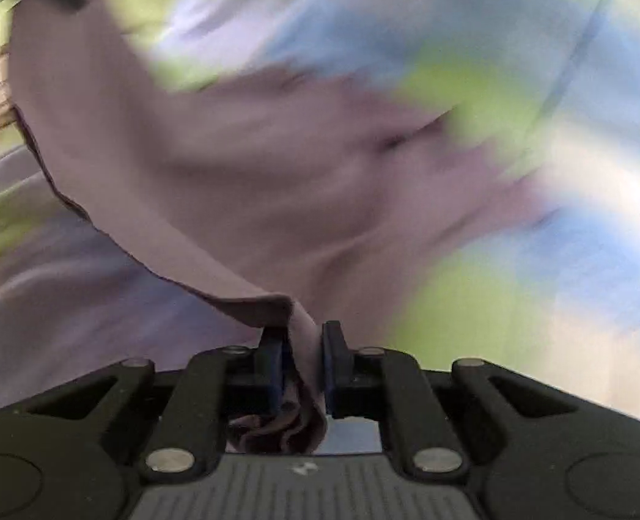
Kindly provide the distance between the checked bedspread @ <560, 10> and the spot at pixel <559, 179>.
Answer: Roughly 17.6 cm.
Estimate the distance between the camera and the checked bedspread @ <560, 10>.
Answer: The depth is 35.7 cm.
Please report the distance between the lens and the spot at pixel <443, 263>.
Answer: Somewhere near 32.0 cm.
